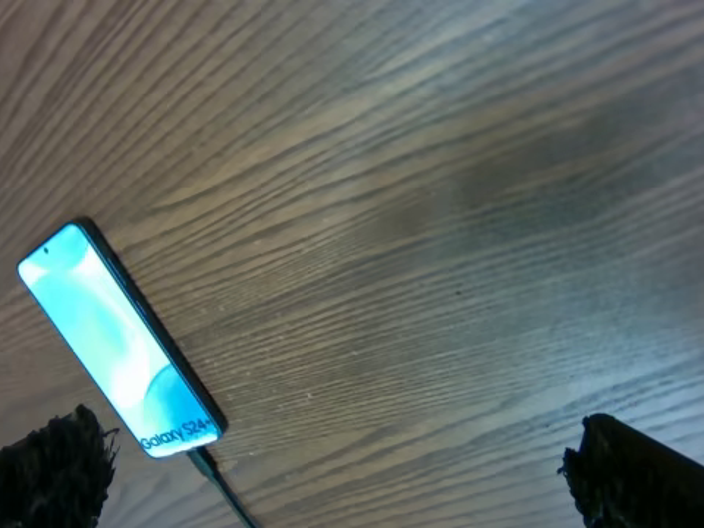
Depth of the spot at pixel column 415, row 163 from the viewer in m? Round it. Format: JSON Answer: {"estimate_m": 0.21}
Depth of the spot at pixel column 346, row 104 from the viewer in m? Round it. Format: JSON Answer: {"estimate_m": 0.21}
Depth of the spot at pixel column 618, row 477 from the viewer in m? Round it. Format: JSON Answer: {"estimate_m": 0.08}
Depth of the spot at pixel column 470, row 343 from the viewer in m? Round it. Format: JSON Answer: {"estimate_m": 0.23}
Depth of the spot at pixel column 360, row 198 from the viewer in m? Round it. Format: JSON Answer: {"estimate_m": 0.22}
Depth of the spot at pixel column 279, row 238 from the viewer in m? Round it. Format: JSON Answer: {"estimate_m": 0.24}
